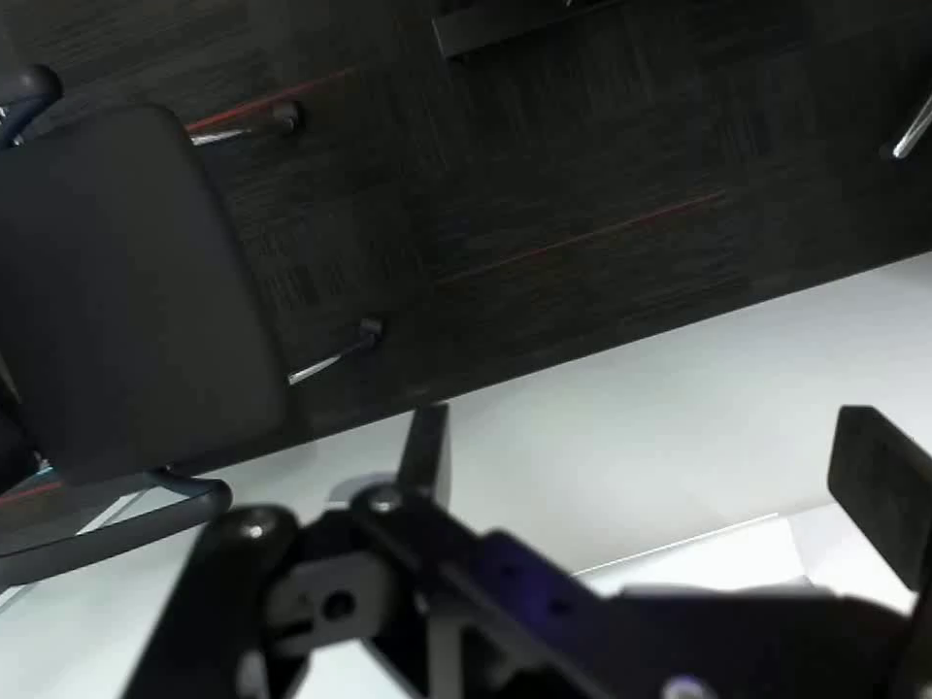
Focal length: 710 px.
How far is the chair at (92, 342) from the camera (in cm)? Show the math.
Real size ≈ 62.9 cm
Edges: (92, 116), (92, 562)
Size in pixels = 562 - 116 = 446 px
Depth = focal length · real size / size in pixels = 710 · 62.9 / 446 = 100.1 cm
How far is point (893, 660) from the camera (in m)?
0.076
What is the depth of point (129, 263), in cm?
102.6
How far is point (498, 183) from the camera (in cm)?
138.7
